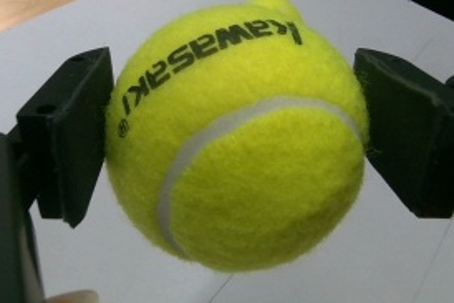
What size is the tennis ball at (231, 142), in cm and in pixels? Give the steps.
Real size ≈ 5.4 cm
Edge pixels: (140, 230), (330, 47)
Size in the image = sqrt((330 - 140)^2 + (230 - 47)^2) = 264 px
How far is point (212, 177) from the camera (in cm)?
6.1
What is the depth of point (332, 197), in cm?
6.8
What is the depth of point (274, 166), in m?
0.06
